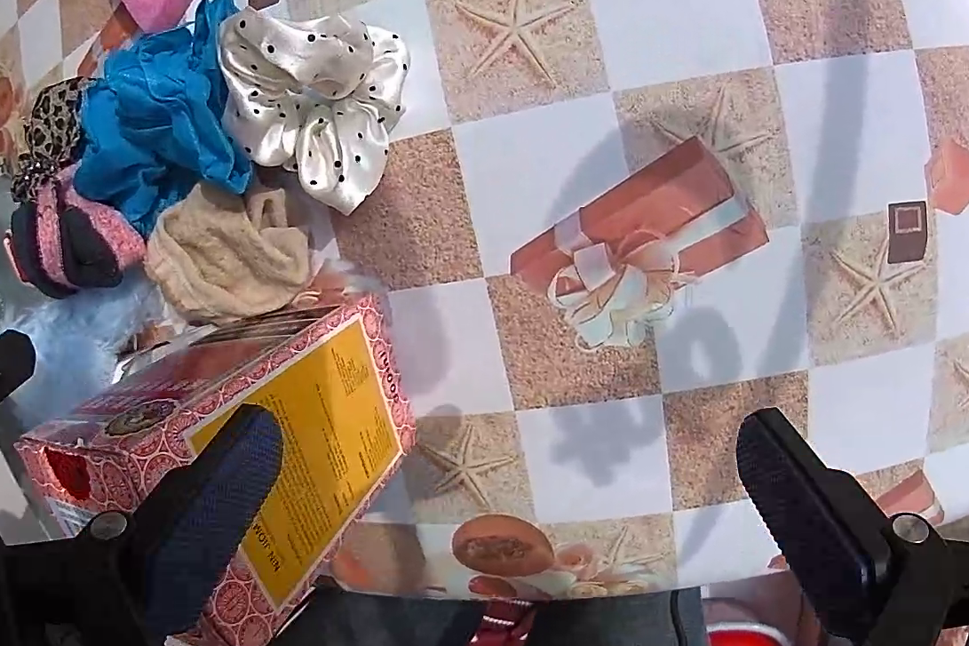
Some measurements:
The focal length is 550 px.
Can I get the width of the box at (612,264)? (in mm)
51

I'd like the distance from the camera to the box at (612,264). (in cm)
21.9

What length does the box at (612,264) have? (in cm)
8.7

